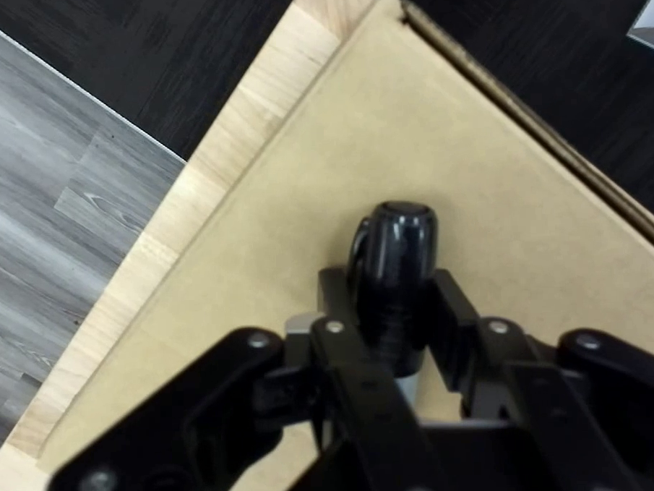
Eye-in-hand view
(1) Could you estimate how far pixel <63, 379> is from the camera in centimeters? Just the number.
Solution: 28.9
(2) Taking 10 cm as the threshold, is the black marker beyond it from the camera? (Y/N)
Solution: Y
